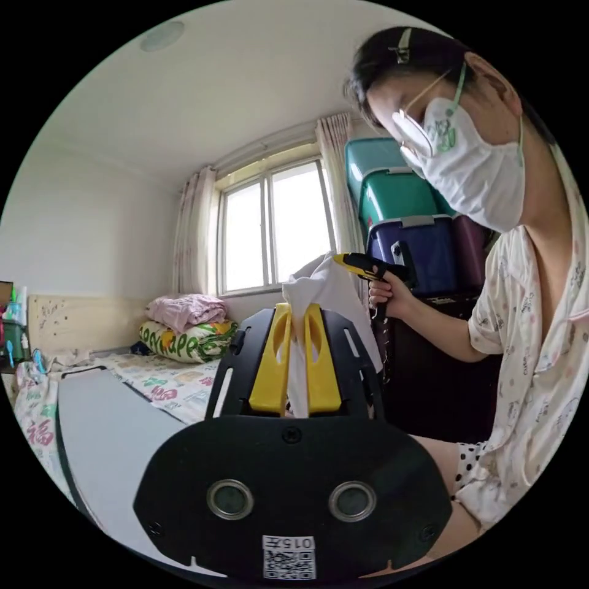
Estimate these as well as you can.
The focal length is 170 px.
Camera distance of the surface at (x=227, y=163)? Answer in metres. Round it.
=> Roughly 2.68 metres
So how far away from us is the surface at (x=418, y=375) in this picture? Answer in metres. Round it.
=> Roughly 0.86 metres
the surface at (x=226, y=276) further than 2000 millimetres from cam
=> Yes
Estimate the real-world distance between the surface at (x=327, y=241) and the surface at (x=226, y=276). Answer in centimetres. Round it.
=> Roughly 192 centimetres
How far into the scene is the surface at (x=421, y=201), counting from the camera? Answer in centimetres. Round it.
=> Roughly 93 centimetres
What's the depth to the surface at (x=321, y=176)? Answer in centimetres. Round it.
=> Roughly 235 centimetres
